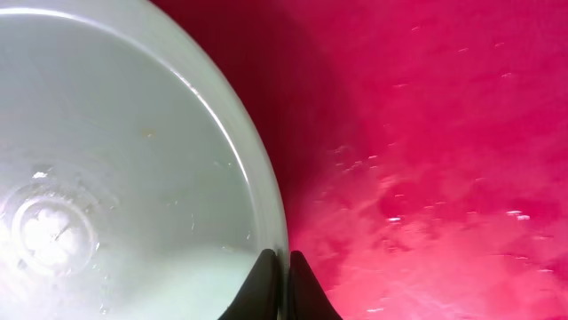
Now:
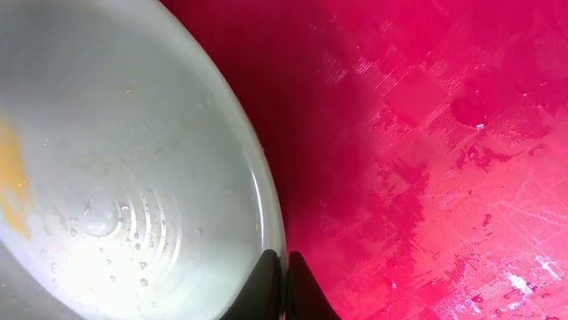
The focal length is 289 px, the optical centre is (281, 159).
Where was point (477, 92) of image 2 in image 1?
[398, 196]
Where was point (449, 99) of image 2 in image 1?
[378, 196]
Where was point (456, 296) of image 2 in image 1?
out of view
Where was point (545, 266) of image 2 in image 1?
out of view
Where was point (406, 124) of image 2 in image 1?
[343, 206]
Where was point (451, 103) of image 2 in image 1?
[378, 199]
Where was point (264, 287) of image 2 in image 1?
on the gripper
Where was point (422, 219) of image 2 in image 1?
[338, 284]
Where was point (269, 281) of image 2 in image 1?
on the gripper
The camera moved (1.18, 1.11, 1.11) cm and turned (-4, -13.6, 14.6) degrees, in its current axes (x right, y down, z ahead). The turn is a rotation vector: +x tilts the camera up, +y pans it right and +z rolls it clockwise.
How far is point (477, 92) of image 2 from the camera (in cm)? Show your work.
Match in image 1: (398, 196)
Lens distortion: small
With the camera's turn undone = (398, 196) rotated by (4, 13.6, -14.6) degrees = (491, 135)
Shift in y = 135 - 92 = 43 px
Pixels from centre = 135 - 159 = -24 px
Depth = (focal length × move down - pixels from centre × move ahead) / shift = (289 × 1.11 - (-24) × 1.11) / 43 = (320.79 - (-26.64)) / 43 = 347.43 / 43 = 8.1 cm
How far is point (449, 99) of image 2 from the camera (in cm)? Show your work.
Match in image 1: (378, 196)
Lens distortion: small
With the camera's turn undone = (378, 196) rotated by (4, 13.6, -14.6) degrees = (466, 141)
Shift in y = 141 - 99 = 42 px
Pixels from centre = 141 - 159 = -18 px
Depth = (focal length × move down - pixels from centre × move ahead) / shift = (289 × 1.11 - (-18) × 1.11) / 42 = (320.79 - (-19.98)) / 42 = 340.77 / 42 = 8.1 cm
